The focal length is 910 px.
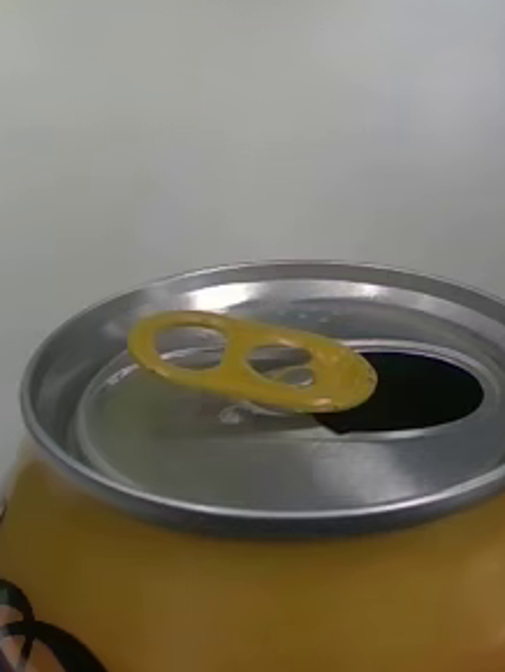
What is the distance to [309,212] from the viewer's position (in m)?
0.375

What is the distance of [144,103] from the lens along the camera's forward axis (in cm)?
39.2

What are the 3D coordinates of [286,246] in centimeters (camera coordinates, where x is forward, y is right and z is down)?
(36.4, 1.4, -3.6)

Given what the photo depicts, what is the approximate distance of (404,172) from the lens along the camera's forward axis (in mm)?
396

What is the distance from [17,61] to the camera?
0.392 m

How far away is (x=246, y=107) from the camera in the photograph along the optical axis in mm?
400

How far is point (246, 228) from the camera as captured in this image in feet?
1.198

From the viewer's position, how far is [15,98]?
381 millimetres

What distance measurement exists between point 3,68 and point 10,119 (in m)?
0.030

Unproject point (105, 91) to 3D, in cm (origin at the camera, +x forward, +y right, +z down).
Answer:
(39.1, -6.3, -10.6)

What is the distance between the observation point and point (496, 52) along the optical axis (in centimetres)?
45.0

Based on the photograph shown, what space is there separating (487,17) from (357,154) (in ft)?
0.442

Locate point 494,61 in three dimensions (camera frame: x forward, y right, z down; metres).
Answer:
(0.446, 0.122, -0.139)

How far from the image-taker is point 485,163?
407 mm

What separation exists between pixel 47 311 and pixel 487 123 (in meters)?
0.225
